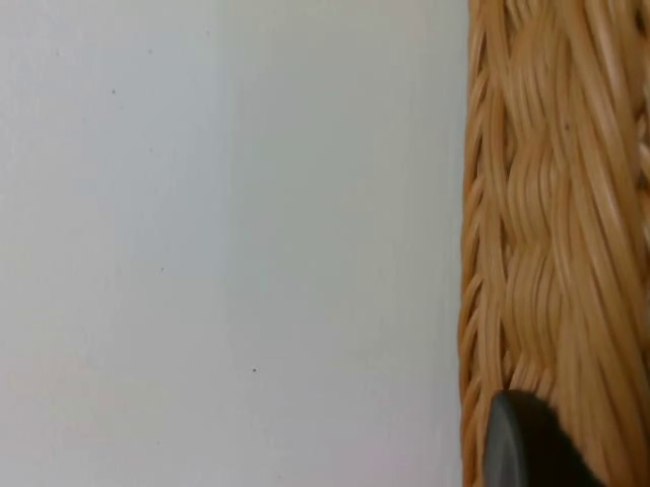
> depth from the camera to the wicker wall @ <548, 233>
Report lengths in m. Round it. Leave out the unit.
0.11
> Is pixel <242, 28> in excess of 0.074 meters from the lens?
Yep
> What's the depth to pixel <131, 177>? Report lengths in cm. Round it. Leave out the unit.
15
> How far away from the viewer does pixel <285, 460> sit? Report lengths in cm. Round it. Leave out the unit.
16
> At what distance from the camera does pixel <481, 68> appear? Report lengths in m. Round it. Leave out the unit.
0.13
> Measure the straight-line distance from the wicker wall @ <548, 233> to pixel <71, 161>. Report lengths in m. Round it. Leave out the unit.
0.11
